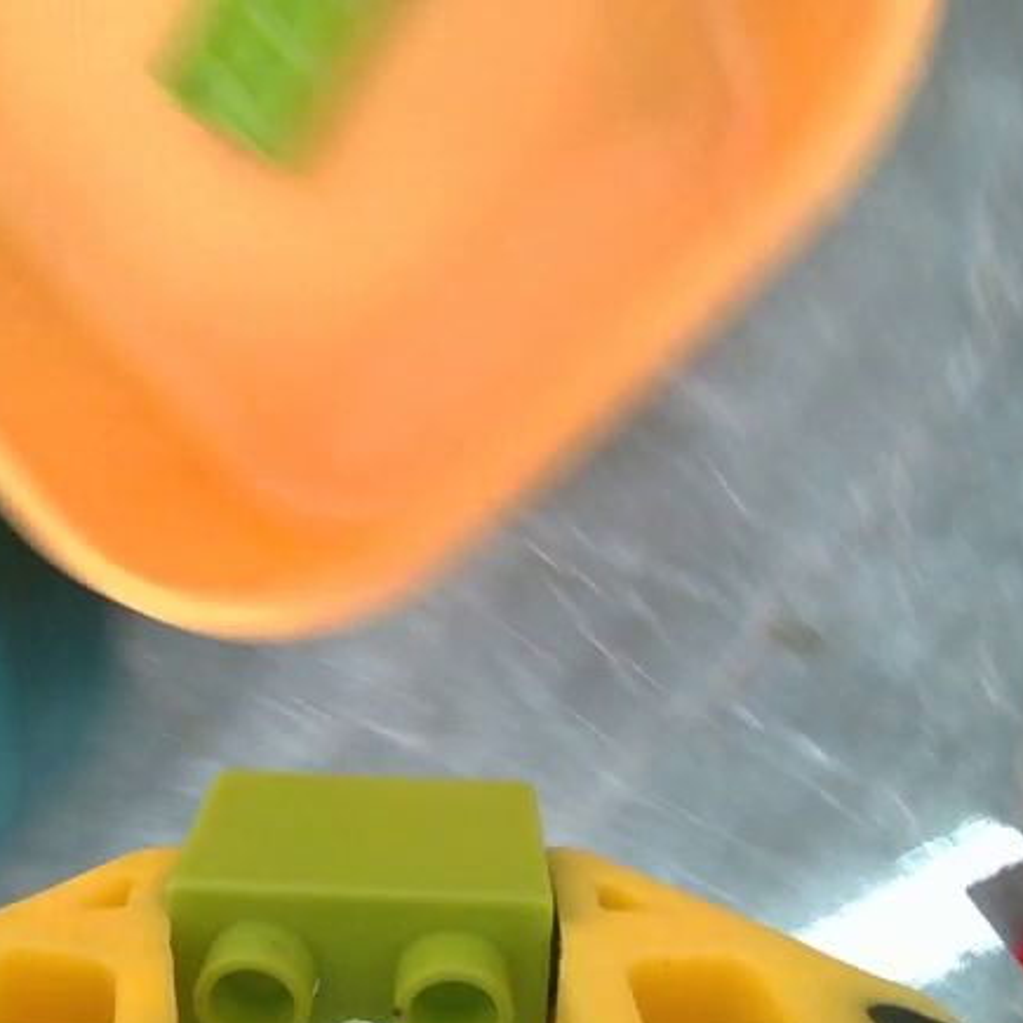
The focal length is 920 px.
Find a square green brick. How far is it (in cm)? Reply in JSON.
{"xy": [360, 918], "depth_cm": 7.2}
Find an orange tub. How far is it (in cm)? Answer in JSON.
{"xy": [245, 386], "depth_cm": 20.6}
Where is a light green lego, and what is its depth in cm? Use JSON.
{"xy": [257, 69], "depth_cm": 18.8}
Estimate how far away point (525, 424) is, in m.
0.131
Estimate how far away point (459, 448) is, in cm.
19.4
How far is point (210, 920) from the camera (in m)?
0.073
